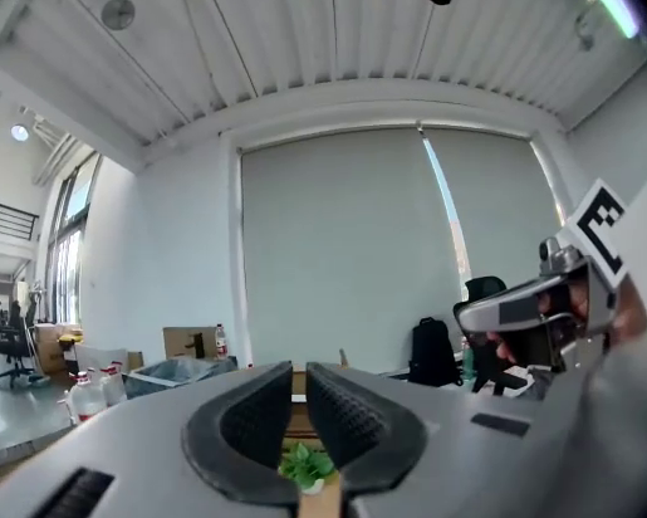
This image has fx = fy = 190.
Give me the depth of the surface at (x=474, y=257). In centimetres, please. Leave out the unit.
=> 142.8
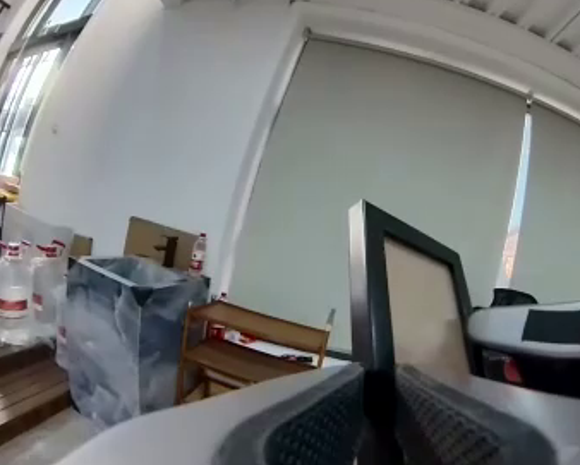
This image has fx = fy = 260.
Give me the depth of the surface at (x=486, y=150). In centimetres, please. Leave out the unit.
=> 138.7
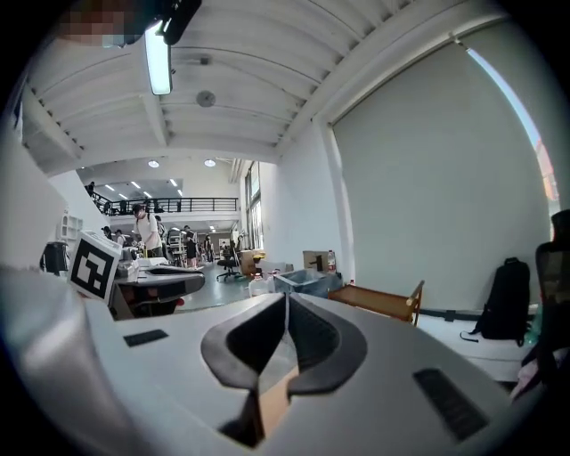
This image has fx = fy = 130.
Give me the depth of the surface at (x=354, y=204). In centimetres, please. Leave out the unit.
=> 135.4
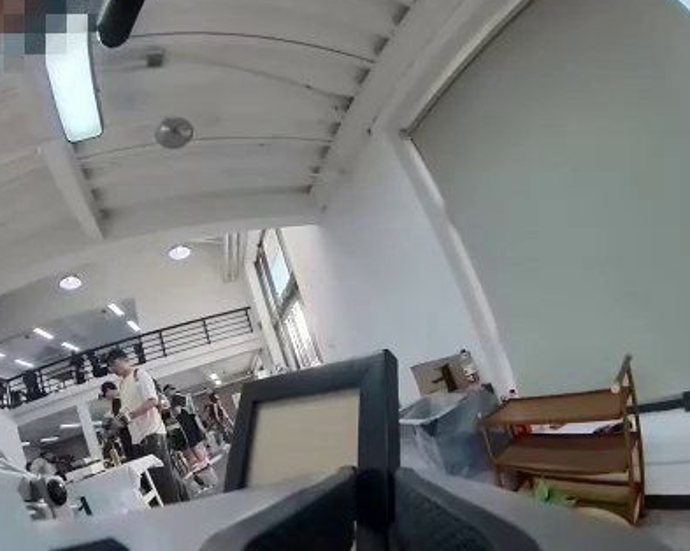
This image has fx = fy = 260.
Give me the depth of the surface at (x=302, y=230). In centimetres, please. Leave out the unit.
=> 344.8
